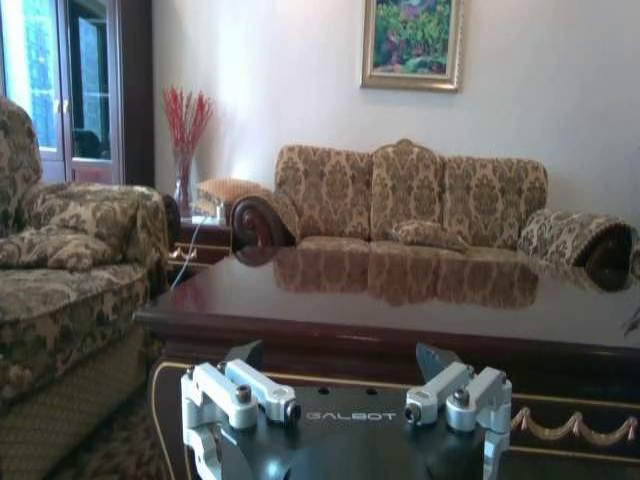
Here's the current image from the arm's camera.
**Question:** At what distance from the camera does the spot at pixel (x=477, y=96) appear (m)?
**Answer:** 2.66 m

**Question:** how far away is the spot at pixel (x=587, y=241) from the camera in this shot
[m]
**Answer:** 1.77 m

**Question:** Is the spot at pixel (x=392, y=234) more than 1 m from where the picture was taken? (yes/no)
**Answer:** yes

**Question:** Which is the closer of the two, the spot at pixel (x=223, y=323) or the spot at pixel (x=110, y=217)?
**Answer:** the spot at pixel (x=223, y=323)

